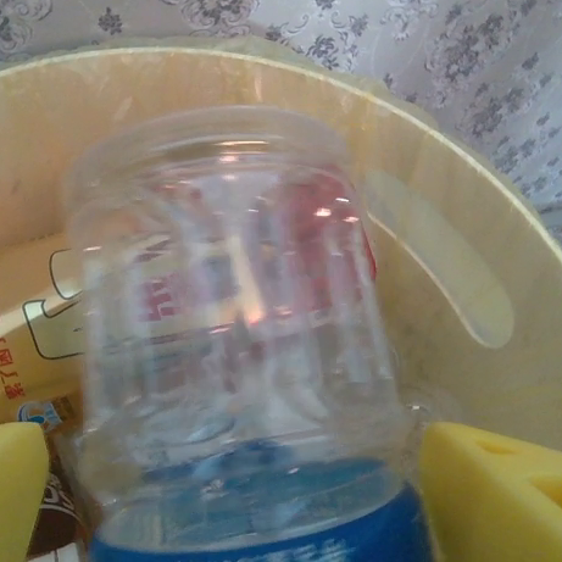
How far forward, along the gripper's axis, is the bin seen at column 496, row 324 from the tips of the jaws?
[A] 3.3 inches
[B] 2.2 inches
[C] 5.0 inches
[A] 3.3 inches
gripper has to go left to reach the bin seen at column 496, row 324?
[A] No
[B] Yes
[A] No
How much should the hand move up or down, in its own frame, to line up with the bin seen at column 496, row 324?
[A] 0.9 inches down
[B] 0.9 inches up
[A] 0.9 inches down
